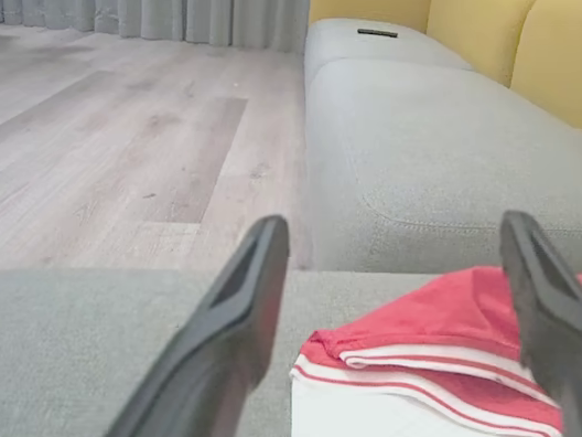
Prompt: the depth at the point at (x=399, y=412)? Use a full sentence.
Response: The distance between the lens and the point at (x=399, y=412) is 0.30 m.

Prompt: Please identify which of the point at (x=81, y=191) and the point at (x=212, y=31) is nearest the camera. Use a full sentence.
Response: Comparing the point at (x=81, y=191) with the point at (x=212, y=31), the nearer to the camera is the point at (x=81, y=191).

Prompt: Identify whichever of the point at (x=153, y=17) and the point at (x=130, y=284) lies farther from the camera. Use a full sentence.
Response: As for the point at (x=153, y=17) and the point at (x=130, y=284), the farther away is the point at (x=153, y=17).

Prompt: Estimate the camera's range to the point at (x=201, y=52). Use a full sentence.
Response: From the viewpoint of this photo, the point at (x=201, y=52) is 3.33 m away.

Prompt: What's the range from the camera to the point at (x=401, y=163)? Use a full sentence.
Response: The estimated depth of the point at (x=401, y=163) from the camera is 0.76 m.

